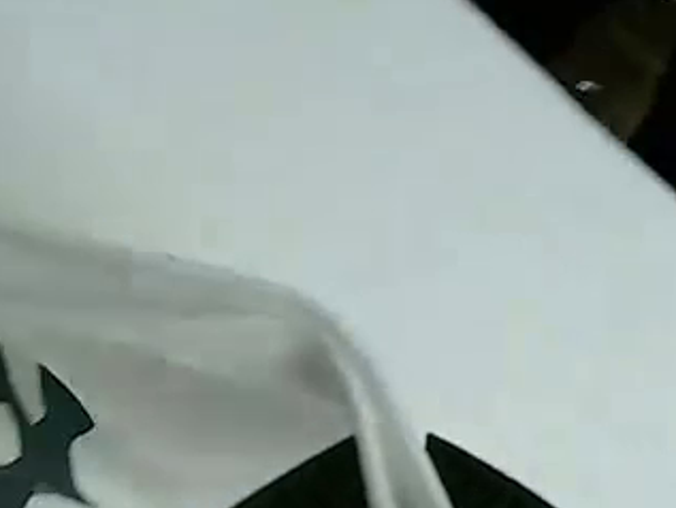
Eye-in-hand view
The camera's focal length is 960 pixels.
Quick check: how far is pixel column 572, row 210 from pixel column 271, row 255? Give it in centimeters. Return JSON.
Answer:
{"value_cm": 14.1}
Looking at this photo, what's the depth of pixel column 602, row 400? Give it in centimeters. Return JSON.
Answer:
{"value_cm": 37.6}
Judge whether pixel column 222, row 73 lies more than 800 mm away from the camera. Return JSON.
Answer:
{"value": false}
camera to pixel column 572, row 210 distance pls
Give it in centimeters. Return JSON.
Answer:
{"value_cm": 41.7}
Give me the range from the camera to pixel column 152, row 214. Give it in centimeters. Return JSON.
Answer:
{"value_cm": 35.2}
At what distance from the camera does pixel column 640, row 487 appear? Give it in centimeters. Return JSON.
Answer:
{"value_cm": 36.3}
